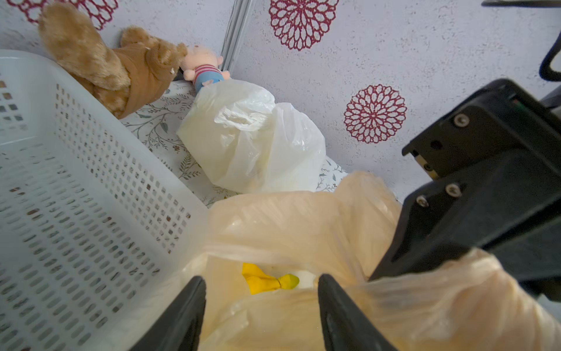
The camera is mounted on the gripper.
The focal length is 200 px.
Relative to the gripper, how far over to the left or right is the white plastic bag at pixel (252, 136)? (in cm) Left 2.4 cm.
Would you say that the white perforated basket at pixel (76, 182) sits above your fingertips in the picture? Yes.
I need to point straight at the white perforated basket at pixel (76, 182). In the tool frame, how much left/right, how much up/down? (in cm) Left 26.8 cm, down 4.6 cm.
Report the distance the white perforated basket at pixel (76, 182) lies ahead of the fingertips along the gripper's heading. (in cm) 17.9 cm.
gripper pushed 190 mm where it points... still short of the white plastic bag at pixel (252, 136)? Yes.
